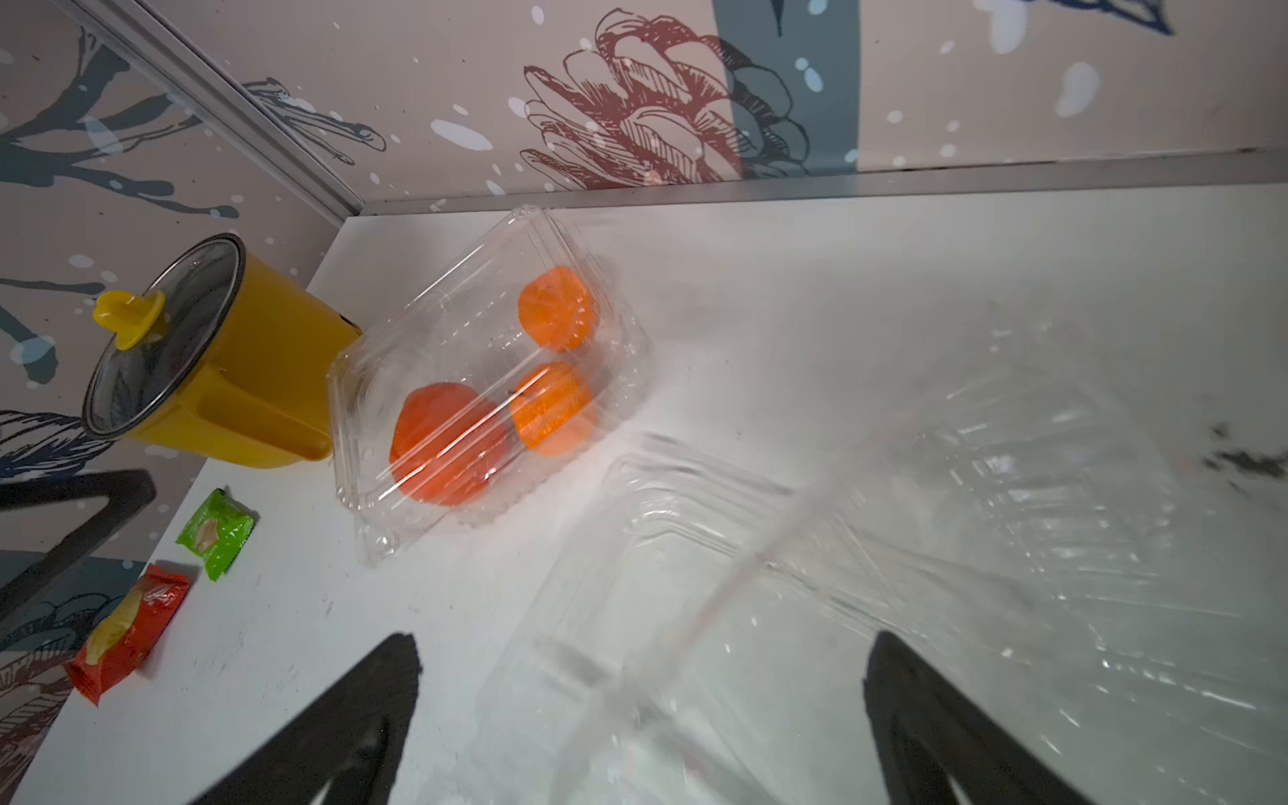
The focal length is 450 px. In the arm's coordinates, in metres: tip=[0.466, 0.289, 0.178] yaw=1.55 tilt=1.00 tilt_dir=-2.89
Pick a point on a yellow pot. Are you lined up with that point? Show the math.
Yellow pot: at (208, 381)
Going straight down, the gripper lands at: (764, 653)
Error right in the image ≈ -0.339 m
Error up in the image ≈ 0.149 m
Image right, in the arm's axes = (cos(yaw), sin(yaw)) = (cos(1.55), sin(1.55)) = (0.021, 1.000)
Image up, in the arm's axes = (-sin(yaw), cos(yaw)) = (-1.000, 0.021)
Move = error right * image right + error up * image up = -0.339 * (0.021, 1.000) + 0.149 * (-1.000, 0.021) = (-0.156, -0.336) m
Target = tip + move = (0.466, 0.289) + (-0.156, -0.336) = (0.310, -0.047) m
Length of the move = sqrt((-0.156)^2 + (-0.336)^2) = 0.370 m
Lined up (within 0.02 m)? 0.370 >= 0.02, so no
